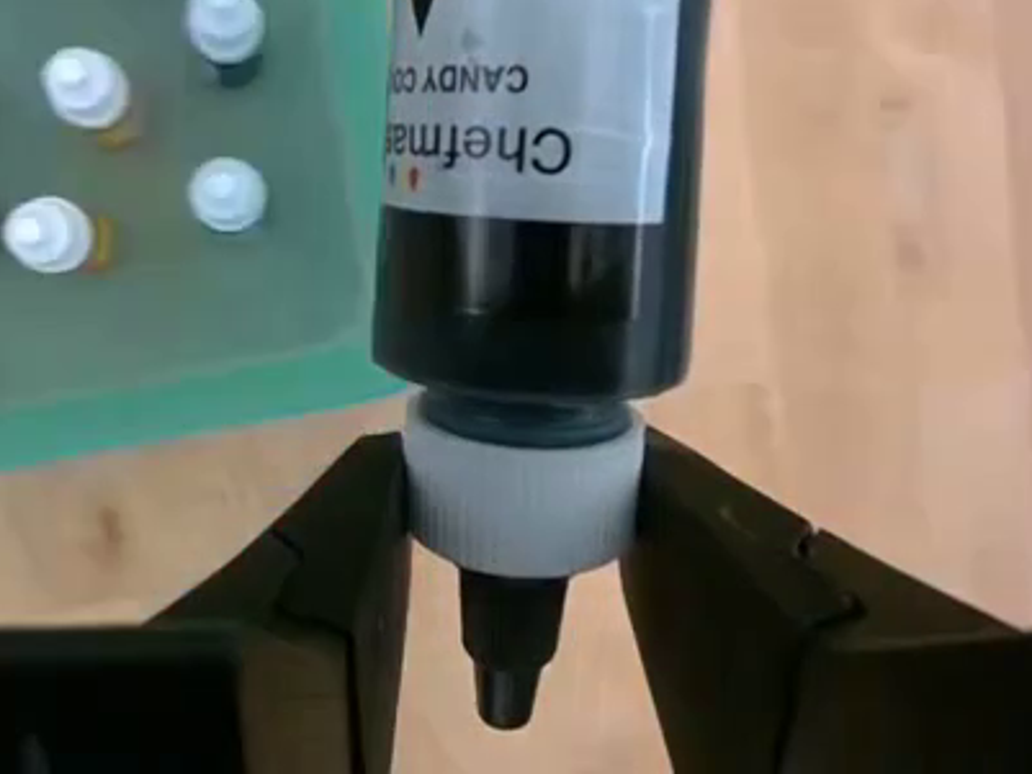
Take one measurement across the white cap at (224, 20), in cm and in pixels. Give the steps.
Actual size ≈ 1.8 cm
Opposite edges: (186, 20), (263, 20)
Size in pixels = 263 - 186 = 77 px
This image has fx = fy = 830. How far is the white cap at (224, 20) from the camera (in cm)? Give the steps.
Depth = focal length * actual size / size in pixels = 830 * 1.8 / 77 = 19.4 cm
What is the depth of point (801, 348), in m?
0.26
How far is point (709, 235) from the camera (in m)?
0.25
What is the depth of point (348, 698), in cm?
6.2
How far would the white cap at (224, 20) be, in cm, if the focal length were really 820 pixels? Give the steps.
Depth = focal length * actual size / size in pixels = 820 * 1.8 / 77 = 19.2 cm
